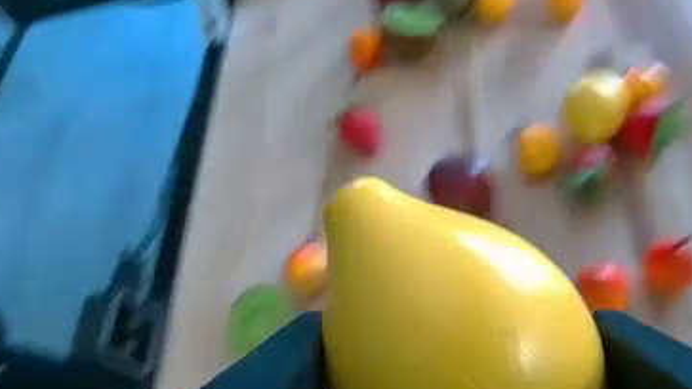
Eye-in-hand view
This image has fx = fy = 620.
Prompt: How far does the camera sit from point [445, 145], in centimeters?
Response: 45.6 centimeters

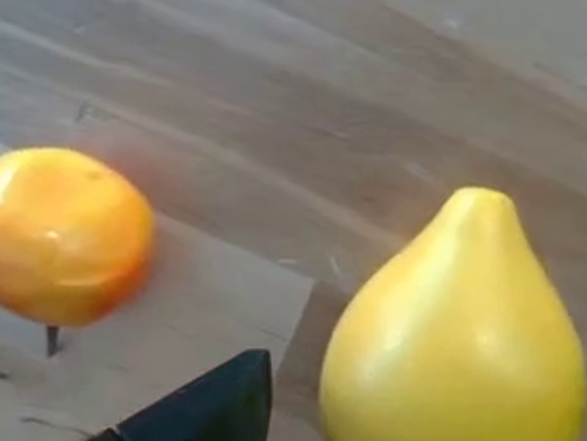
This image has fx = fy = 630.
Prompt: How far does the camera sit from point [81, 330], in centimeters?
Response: 14.0 centimeters

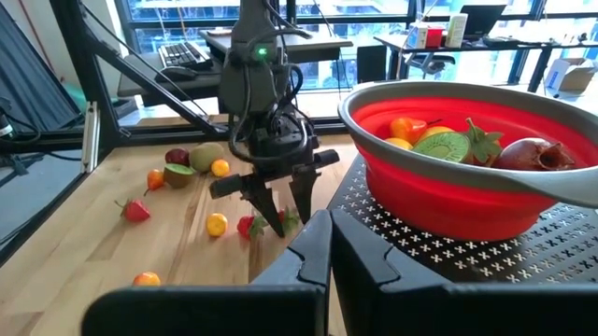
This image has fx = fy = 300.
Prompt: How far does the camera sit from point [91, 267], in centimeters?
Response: 38.3 centimeters

